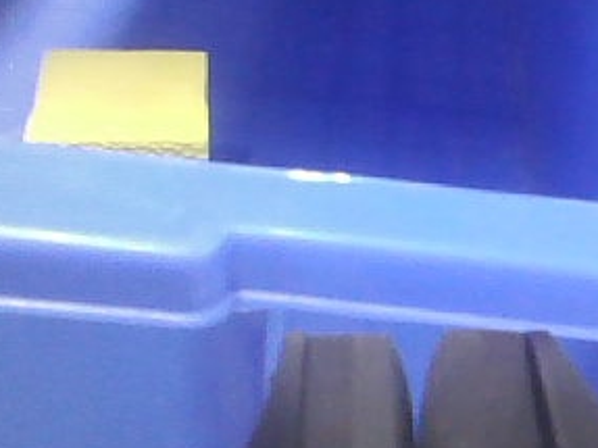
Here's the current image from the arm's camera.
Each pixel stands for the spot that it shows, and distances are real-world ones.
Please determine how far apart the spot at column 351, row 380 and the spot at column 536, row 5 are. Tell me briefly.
Around 16.4 in, point to point.

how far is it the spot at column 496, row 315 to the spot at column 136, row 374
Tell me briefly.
2.7 in or so.

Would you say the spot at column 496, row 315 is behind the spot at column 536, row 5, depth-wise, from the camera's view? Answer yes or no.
no

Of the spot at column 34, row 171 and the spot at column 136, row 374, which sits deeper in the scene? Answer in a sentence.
The farther one is the spot at column 136, row 374.

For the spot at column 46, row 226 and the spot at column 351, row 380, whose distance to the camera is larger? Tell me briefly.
The spot at column 46, row 226, I'd say.

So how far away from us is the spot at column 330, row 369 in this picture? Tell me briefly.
4.0 in.

